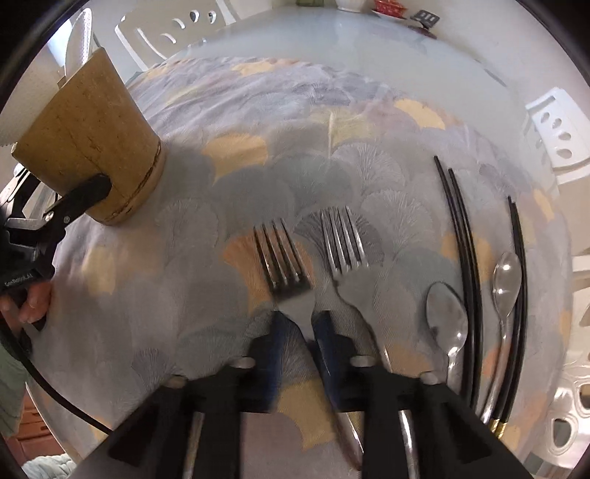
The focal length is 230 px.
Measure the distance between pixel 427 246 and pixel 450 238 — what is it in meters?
0.023

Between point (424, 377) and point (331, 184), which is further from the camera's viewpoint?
point (331, 184)

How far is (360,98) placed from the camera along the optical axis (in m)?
0.170

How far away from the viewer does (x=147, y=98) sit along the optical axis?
0.192 meters

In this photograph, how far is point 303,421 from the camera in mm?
107

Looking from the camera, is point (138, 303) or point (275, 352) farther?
point (138, 303)

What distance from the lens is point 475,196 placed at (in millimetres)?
142

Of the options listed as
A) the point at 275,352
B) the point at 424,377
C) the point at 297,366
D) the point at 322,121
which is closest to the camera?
the point at 424,377

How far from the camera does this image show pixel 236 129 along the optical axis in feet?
0.530

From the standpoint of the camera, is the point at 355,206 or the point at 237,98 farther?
the point at 237,98

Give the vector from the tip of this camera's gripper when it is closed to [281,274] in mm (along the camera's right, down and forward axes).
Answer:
(-10, -29, 1)

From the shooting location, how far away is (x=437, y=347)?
0.116 metres

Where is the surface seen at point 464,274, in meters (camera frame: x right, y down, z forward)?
(0.116, 0.009, 0.126)

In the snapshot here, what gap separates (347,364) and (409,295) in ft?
0.224

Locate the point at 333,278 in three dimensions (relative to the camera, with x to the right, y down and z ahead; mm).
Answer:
(22, 10, 130)

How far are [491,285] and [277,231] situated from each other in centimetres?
16.2

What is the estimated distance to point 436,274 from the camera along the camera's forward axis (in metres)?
0.128

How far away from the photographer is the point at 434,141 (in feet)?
0.515

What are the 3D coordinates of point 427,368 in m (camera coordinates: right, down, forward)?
(0.081, 0.066, 0.112)

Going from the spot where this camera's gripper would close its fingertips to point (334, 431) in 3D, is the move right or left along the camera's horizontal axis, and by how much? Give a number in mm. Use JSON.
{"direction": "right", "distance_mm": 21}

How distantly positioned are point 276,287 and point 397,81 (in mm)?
275

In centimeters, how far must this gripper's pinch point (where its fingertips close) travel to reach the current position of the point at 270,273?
3.4

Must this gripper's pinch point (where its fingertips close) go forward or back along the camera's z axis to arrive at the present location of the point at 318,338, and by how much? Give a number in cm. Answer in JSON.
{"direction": "back", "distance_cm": 1.9}

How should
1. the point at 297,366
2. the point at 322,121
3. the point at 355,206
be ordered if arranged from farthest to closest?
the point at 322,121, the point at 355,206, the point at 297,366

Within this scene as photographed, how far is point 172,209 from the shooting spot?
14.4 cm

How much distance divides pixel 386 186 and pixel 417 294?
0.077 m

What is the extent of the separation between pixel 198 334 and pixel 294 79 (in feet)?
0.811
